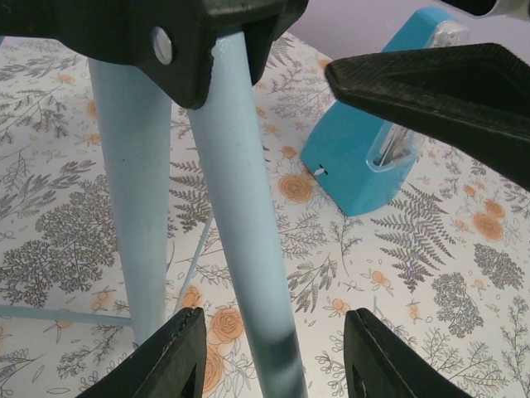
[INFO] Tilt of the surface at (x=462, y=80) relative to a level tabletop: 70°
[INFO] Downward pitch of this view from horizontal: 49°
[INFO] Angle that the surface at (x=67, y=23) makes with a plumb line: 6°
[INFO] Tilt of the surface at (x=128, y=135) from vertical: 3°
